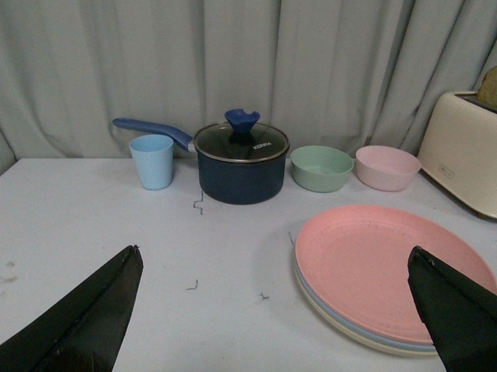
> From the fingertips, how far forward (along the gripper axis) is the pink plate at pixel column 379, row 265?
9.4 in
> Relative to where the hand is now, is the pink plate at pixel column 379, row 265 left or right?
right
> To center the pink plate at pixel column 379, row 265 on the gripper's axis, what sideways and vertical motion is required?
right 7.0 in; down 9.6 in
